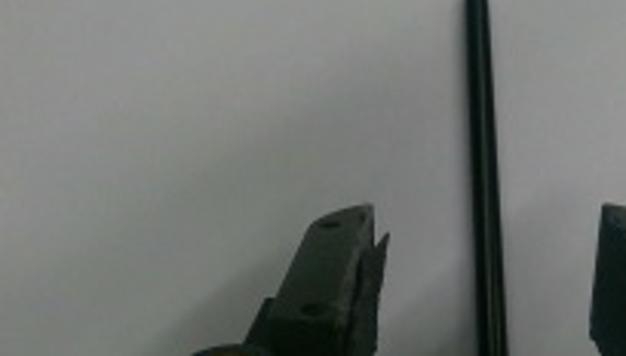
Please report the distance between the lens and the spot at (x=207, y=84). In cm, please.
16.1

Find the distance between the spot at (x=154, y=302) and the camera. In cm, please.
14.2

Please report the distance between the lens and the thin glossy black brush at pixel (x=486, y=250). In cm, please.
13.3

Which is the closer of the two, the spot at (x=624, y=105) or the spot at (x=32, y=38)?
spot at (x=624, y=105)

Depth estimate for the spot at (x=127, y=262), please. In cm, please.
14.6

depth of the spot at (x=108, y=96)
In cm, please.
16.3

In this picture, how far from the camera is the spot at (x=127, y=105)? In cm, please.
16.2

